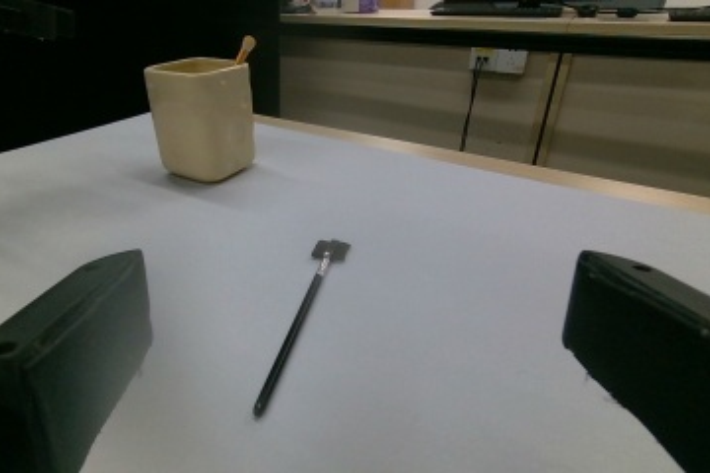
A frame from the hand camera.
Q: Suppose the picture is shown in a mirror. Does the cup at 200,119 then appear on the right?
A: Yes
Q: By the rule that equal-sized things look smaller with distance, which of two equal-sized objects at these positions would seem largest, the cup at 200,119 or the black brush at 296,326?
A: The black brush
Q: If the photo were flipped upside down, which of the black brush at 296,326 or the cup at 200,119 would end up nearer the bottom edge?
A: The cup
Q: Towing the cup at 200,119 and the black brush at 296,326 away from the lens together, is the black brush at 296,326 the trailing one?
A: Yes
